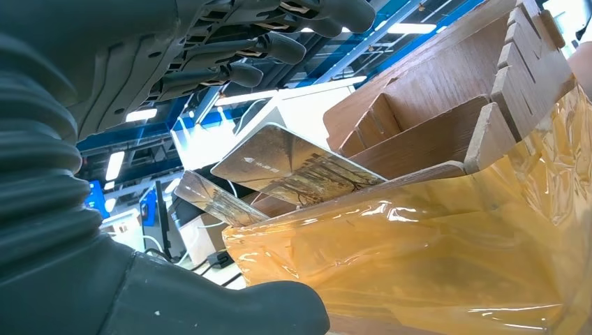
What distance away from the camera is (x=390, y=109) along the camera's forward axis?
0.207 m

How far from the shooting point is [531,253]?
7.0cm

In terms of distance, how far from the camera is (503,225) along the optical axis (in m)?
0.071

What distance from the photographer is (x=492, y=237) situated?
7.3 cm

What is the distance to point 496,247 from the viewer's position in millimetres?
74
